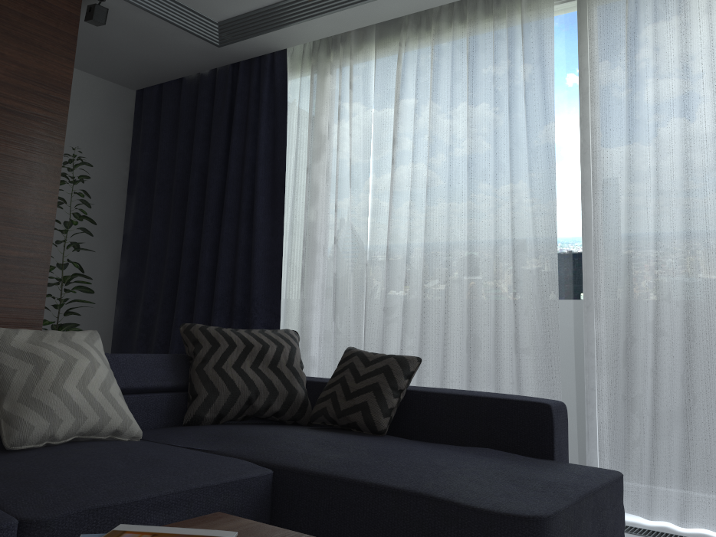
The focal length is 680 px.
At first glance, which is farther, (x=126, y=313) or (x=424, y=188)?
(x=126, y=313)

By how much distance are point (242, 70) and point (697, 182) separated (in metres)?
2.96

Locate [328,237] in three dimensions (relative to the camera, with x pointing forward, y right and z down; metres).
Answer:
(4.09, -0.18, -0.19)

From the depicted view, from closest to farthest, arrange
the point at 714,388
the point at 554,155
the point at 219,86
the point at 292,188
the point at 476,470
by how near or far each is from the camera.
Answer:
the point at 476,470, the point at 714,388, the point at 554,155, the point at 292,188, the point at 219,86

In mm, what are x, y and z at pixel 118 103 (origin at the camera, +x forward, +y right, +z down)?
(5104, -1844, -1272)

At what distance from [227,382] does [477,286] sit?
1.35 metres

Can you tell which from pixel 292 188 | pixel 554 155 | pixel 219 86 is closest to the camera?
pixel 554 155

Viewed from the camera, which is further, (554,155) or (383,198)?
(383,198)

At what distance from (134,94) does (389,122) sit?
93.9 inches

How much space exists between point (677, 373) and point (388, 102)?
2110 mm

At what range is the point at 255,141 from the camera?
14.7 ft

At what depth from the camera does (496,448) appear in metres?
2.69

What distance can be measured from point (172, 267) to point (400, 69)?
213cm

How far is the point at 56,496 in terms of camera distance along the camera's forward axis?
1679 millimetres

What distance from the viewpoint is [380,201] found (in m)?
3.91

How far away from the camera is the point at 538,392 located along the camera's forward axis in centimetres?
329

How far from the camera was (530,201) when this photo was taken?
3388 mm

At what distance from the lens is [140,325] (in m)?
4.85

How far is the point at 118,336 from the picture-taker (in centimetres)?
501

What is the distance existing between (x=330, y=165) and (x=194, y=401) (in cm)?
179

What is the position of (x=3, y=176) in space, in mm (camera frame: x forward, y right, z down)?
(3340, -1773, -459)

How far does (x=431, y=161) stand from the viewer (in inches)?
145
